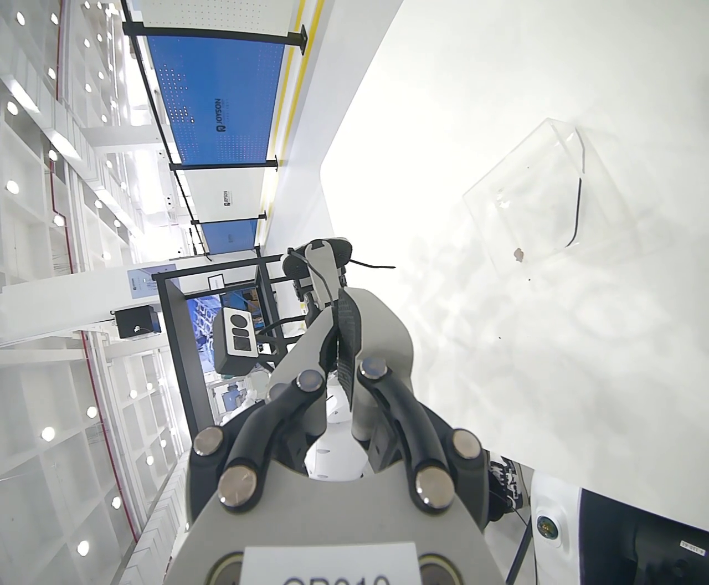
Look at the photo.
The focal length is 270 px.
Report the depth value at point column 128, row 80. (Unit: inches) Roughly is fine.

The range from the camera to point column 128, row 80 is 167 inches.

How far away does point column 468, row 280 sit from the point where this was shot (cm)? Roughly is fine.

The estimated depth of point column 468, row 280 from the camera is 33 centimetres.

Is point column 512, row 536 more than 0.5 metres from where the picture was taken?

yes

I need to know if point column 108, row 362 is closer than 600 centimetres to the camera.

yes

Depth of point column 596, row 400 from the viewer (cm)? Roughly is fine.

Measured from the camera, point column 596, row 400 is 22 centimetres away.

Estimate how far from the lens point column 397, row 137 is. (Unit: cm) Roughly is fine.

From the viewpoint of this photo, point column 397, row 137 is 39 centimetres away.

